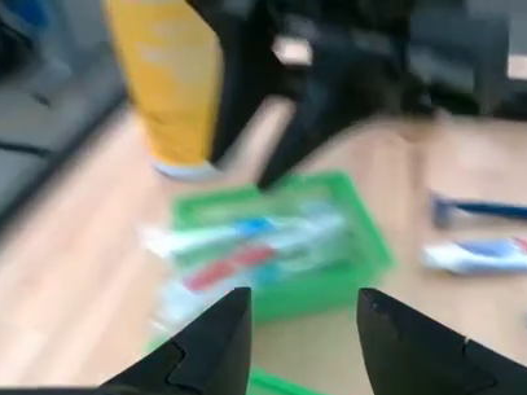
With the gripper as reference, the toothpaste tube located at [505, 254] sits to the right.
Depth-wise, along the approach, the yellow bin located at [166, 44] lies in front of the fingers by 11.4 in.
The off-center distance of the yellow bin from the gripper centerline is 3.8 in to the left.
For the jaws to point directly at the yellow bin, the camera frame direction is up.
Ignoring sideways offset, the toothpaste tube located at [505, 254] is ahead of the fingertips along the approach axis by 9.1 in.
